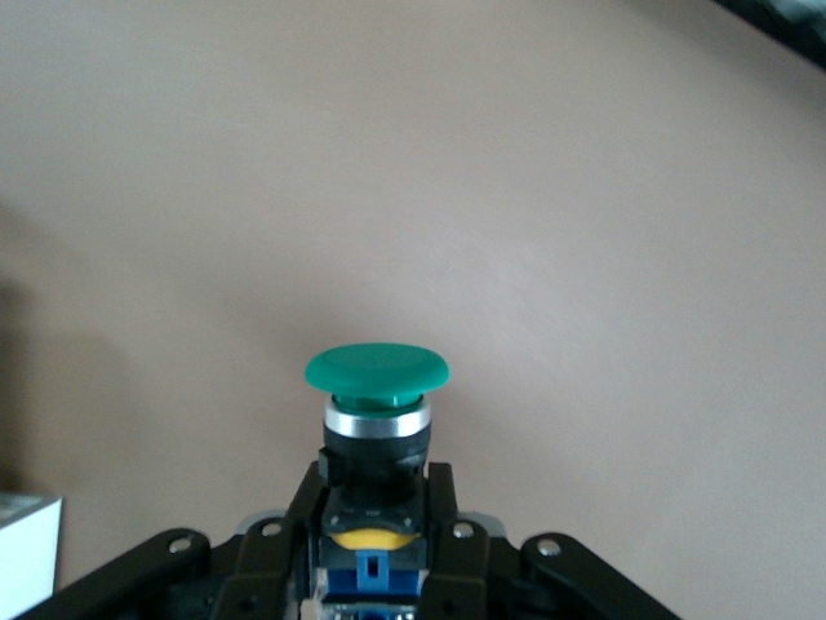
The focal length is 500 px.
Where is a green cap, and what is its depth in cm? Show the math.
Pixel: (377, 368)
Edge pixels: (308, 366), (446, 380)
Span in the image = sqrt((446 - 308)^2 + (380 - 366)^2) = 139 px
Physical span ≈ 4.1 cm
Distance from the camera = focal length * physical span / span in the image = 500 * 4.1 / 139 = 14.7 cm
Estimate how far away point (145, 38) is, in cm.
39.3
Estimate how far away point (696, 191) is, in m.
0.371
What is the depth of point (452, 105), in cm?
38.0
